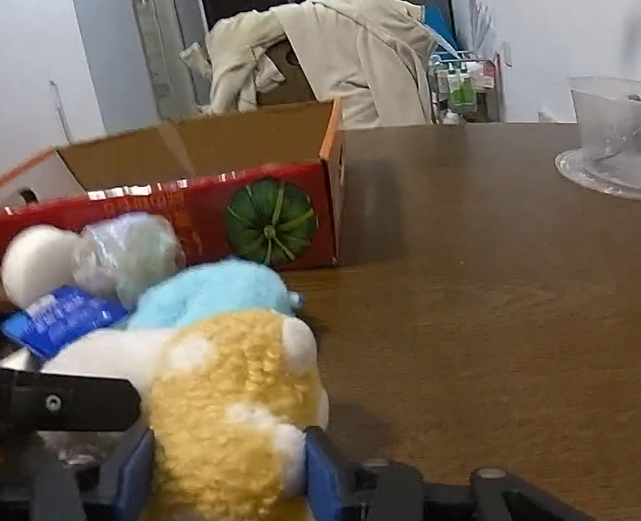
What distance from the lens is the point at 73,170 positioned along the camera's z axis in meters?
0.558

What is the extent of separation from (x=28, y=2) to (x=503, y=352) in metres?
3.133

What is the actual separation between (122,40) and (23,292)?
325.7 centimetres

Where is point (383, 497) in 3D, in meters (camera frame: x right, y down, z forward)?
(0.012, 0.041, 0.086)

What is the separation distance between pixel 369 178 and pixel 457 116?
5.222 ft

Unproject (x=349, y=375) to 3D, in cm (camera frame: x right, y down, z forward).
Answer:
(1.4, 5.3, 24.6)

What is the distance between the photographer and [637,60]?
0.764 metres

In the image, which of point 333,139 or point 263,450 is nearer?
point 263,450

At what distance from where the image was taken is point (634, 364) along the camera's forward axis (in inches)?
8.86

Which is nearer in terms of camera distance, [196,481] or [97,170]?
[196,481]

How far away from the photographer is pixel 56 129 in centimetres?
276.6

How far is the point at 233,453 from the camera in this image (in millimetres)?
124

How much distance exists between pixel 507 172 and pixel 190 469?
1.431 ft

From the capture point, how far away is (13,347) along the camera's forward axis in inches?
11.62

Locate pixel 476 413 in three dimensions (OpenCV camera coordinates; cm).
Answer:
(6.8, 6.3, 21.3)

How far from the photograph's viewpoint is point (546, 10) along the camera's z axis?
1213 mm

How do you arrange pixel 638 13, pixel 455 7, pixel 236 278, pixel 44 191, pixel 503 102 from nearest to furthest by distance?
1. pixel 236 278
2. pixel 44 191
3. pixel 638 13
4. pixel 503 102
5. pixel 455 7

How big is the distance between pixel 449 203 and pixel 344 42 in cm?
81.9

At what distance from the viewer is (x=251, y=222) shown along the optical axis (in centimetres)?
32.9

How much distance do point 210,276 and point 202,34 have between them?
4.778 m

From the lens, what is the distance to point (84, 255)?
29.6cm

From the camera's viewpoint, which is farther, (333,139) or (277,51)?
(277,51)

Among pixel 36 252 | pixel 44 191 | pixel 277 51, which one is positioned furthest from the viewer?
pixel 277 51
